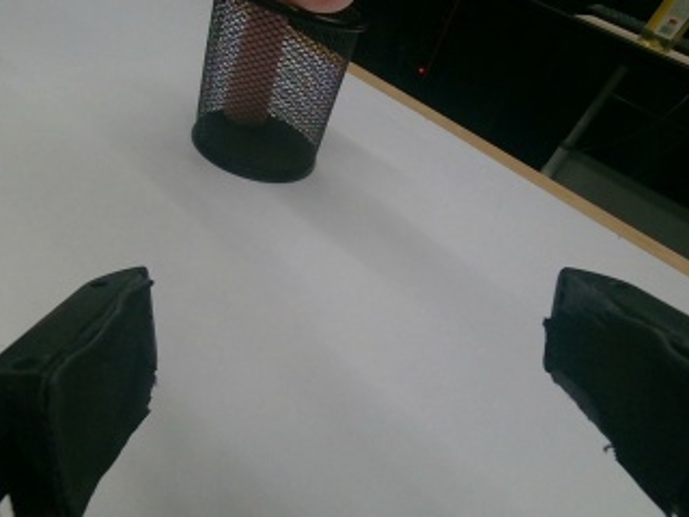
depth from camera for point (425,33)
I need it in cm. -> 192.5
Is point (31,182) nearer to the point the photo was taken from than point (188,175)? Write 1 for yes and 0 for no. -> 1
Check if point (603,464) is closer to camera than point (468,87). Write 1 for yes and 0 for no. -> 1
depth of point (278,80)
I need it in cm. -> 24.2
